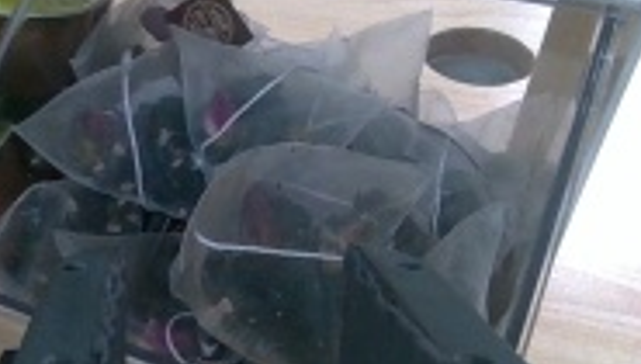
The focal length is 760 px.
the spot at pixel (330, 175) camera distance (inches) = 6.6
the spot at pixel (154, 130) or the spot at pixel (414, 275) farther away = spot at pixel (154, 130)
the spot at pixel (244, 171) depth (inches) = 6.2
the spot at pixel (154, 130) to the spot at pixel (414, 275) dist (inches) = 4.8
